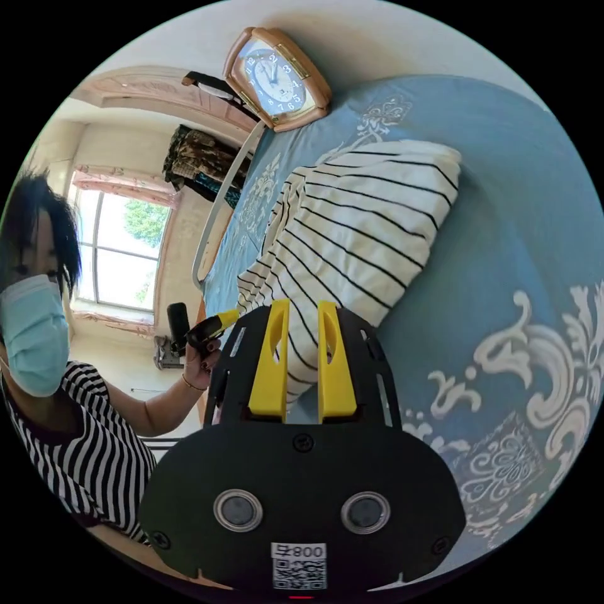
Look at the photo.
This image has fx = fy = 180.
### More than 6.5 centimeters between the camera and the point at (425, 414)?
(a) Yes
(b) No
(a) Yes

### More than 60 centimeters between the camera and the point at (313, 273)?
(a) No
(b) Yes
(a) No

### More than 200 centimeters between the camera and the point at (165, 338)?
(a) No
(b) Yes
(b) Yes

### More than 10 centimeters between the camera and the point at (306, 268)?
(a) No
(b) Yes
(b) Yes

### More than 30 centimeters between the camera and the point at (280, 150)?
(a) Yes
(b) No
(a) Yes

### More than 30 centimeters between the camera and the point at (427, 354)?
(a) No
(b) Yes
(a) No

